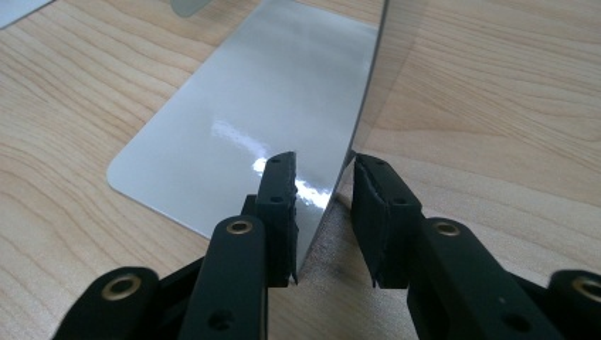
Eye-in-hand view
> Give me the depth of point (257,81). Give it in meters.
0.145 m
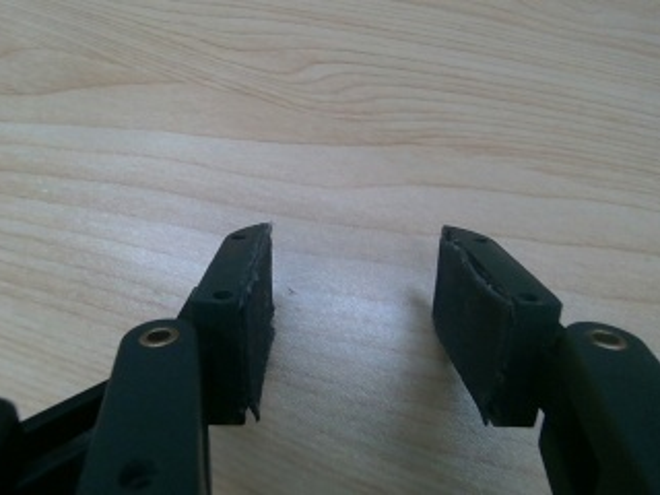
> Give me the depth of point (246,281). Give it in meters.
0.075 m
